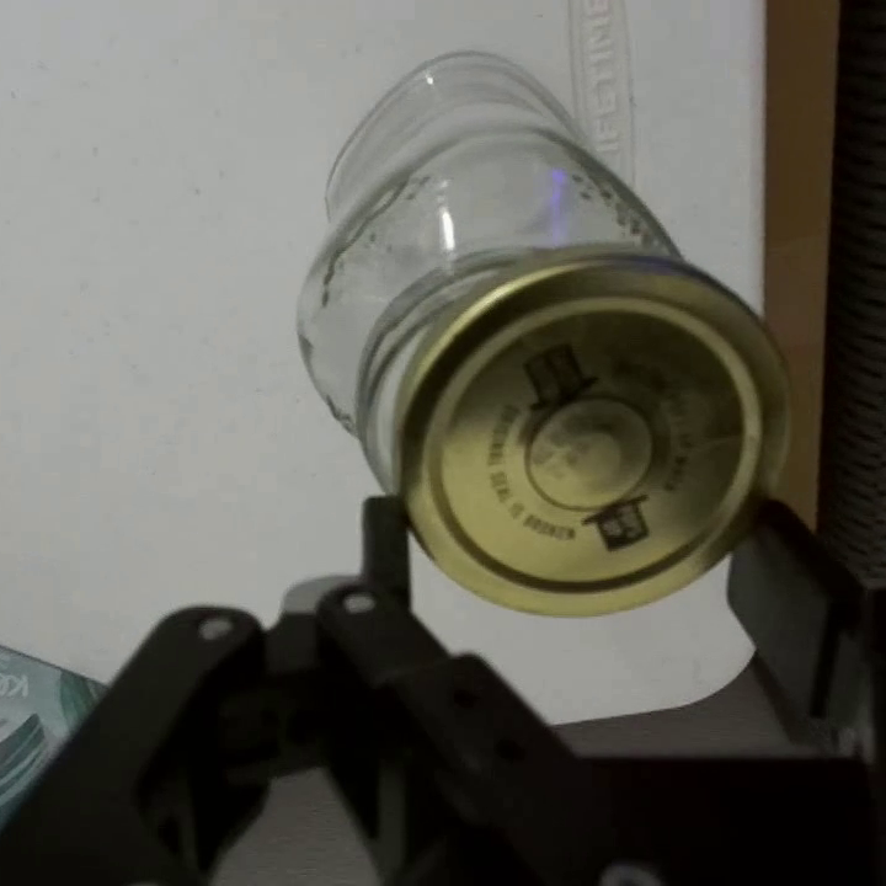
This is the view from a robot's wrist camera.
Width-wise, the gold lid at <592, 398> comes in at 6 cm.
